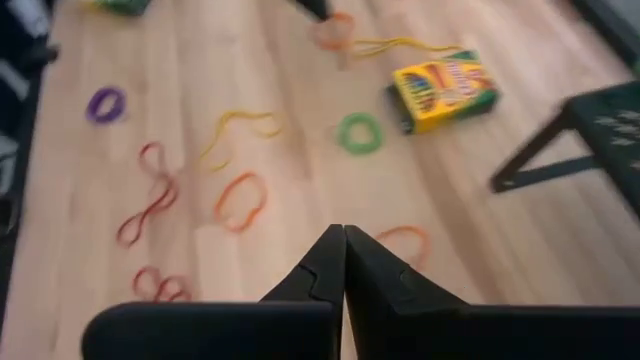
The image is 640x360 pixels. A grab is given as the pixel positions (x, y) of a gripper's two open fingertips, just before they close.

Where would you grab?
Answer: [[391, 79], [438, 132]]

